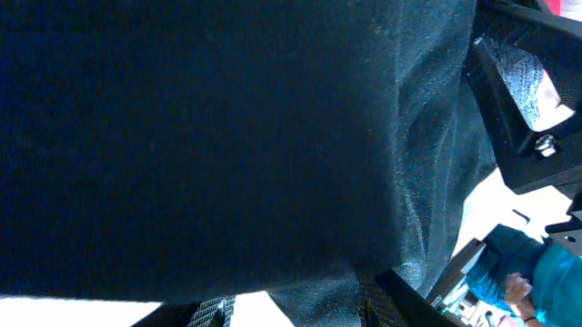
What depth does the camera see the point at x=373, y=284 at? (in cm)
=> 7.7
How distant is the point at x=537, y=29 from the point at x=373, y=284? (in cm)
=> 9.9
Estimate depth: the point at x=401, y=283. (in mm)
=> 71
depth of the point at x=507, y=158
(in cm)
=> 12.3
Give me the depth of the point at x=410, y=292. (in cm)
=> 6.6
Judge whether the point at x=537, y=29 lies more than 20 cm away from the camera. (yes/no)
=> no
